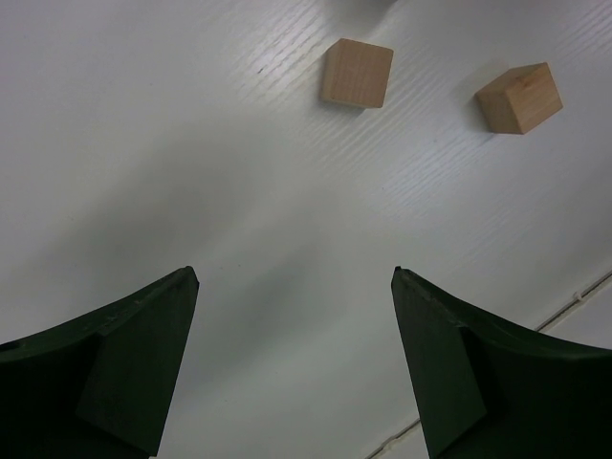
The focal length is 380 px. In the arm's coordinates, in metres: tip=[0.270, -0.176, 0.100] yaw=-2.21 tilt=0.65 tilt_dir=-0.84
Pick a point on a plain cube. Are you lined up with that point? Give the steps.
Plain cube: at (358, 67)
Spot straight below the gripper: (277, 224)
Offset right in the picture: about 0.042 m
Offset up in the picture: about 0.090 m
Picture right, in the arm's axes = (cos(yaw), sin(yaw)) = (cos(-2.21), sin(-2.21)) = (-0.597, -0.803)
Picture up, in the arm's axes = (-sin(yaw), cos(yaw)) = (0.803, -0.597)
Move = offset right * picture right + offset up * picture up = 0.042 * (-0.597, -0.803) + 0.090 * (0.803, -0.597) = (0.047, -0.087) m
New position = tip + move = (0.270, -0.176) + (0.047, -0.087) = (0.317, -0.263) m
Distance to move = sqrt(0.047^2 + (-0.087)^2) = 0.099 m
Lined up (within 0.02 m)? 0.099 >= 0.02, so no
